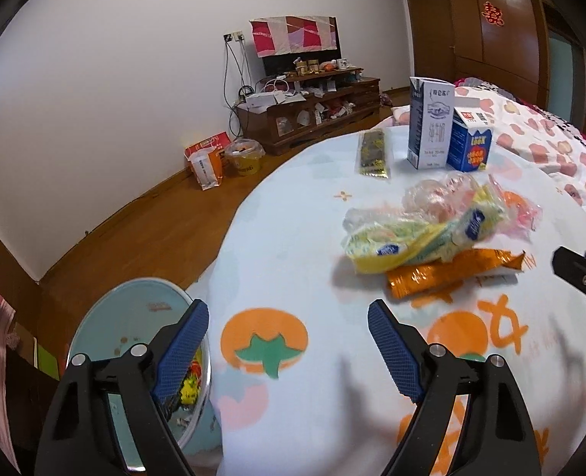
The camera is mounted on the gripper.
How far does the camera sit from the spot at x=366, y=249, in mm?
Around 166 mm.
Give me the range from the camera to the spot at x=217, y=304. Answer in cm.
Around 18.6 cm.
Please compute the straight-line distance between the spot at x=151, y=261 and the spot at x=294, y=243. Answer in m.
Around 1.245 m.
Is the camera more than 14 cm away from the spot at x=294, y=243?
Yes.
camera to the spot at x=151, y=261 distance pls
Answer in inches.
Around 46.0 in.
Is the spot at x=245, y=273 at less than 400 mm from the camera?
Yes.
